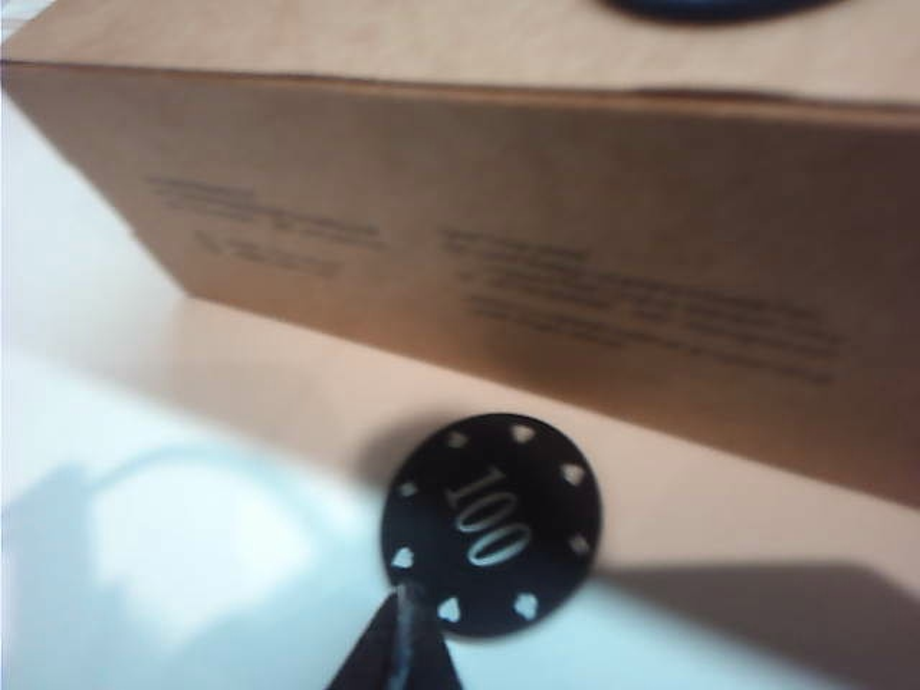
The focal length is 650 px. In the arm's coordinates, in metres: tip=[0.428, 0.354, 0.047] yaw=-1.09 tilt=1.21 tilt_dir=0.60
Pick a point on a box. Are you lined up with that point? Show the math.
Box: pixel (650, 223)
Spot straight below the gripper: (431, 616)
Error right in the image ≈ 0.041 m
Error up in the image ≈ 0.031 m
Image right, in the arm's axes = (cos(yaw), sin(yaw)) = (cos(-1.09), sin(-1.09)) = (0.462, -0.887)
Image up, in the arm's axes = (-sin(yaw), cos(yaw)) = (0.887, 0.462)
Move = error right × image right + error up × image up = 0.041 × (0.462, -0.887) + 0.031 × (0.887, 0.462) = (0.046, -0.022) m
Target = tip + move = (0.428, 0.354) + (0.046, -0.022) = (0.474, 0.332) m
Distance to move = √(0.046² + (-0.022)²) = 0.051 m
Lined up (within 0.02 m)? 0.051 ≥ 0.02, so no
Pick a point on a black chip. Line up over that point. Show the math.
Black chip: pixel (493, 503)
Spot straight below the gripper: (431, 616)
Error right in the image ≈ 0.010 m
Error up in the image ≈ 0.017 m
Image right, in the arm's axes = (cos(yaw), sin(yaw)) = (cos(-1.09), sin(-1.09)) = (0.462, -0.887)
Image up, in the arm's axes = (-sin(yaw), cos(yaw)) = (0.887, 0.462)
Move = error right × image right + error up × image up = 0.010 × (0.462, -0.887) + 0.017 × (0.887, 0.462) = (0.020, -0.001) m
Target = tip + move = (0.428, 0.354) + (0.020, -0.001) = (0.448, 0.353) m
Distance to move = √(0.020² + (-0.001)²) = 0.02002 m
Lined up before moving (within 0.02 m)? 0.02002 ≥ 0.02, so no
